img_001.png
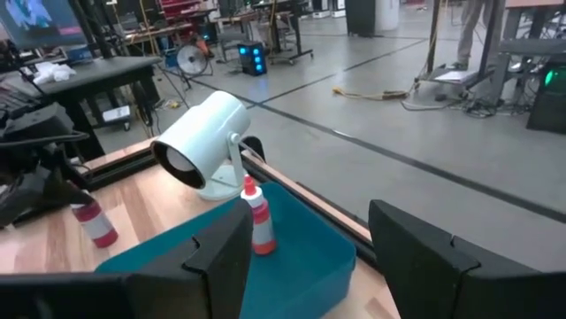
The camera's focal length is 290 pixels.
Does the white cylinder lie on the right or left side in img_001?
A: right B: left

B

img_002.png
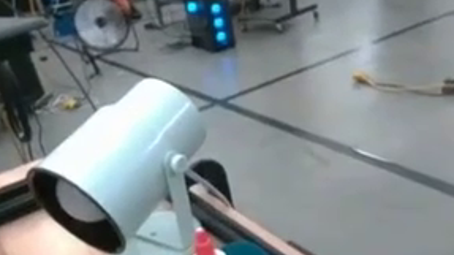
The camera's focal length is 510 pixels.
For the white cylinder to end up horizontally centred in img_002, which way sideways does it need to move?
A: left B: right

B

